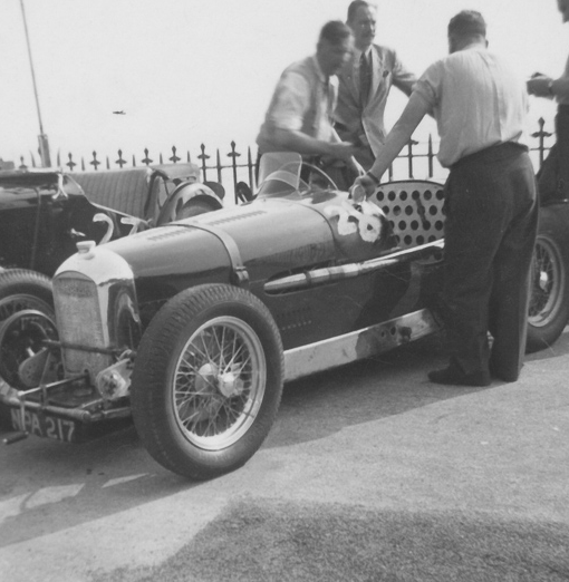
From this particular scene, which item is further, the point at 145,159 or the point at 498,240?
the point at 145,159

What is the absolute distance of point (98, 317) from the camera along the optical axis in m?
4.11

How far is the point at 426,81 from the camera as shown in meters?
5.00

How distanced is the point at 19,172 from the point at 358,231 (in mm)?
3007

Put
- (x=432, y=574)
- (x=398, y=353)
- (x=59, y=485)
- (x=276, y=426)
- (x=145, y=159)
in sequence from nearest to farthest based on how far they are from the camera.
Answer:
(x=432, y=574) → (x=59, y=485) → (x=276, y=426) → (x=398, y=353) → (x=145, y=159)

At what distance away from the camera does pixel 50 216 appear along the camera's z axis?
6.76 m

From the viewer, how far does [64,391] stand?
4162 millimetres

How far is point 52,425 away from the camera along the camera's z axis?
383 centimetres

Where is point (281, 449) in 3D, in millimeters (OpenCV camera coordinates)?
(-13, 757, 4213)

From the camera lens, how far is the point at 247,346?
406 centimetres

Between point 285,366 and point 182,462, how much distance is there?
945mm

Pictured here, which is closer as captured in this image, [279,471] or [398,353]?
[279,471]

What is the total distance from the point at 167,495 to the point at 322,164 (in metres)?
3.03

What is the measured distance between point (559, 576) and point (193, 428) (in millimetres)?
1791

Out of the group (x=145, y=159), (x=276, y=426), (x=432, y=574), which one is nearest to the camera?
(x=432, y=574)

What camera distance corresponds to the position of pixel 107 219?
7.01 metres

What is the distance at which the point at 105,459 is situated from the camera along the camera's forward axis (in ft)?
13.7

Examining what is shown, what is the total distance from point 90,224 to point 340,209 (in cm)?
266

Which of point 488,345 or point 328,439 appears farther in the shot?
point 488,345

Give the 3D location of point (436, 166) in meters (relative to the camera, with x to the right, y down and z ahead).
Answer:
(1.62, -1.33, 9.68)

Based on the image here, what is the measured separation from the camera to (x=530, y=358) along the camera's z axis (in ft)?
19.0

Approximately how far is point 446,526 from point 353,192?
2.42 m

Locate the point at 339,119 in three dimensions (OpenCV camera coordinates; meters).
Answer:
(0.40, -1.25, 6.61)
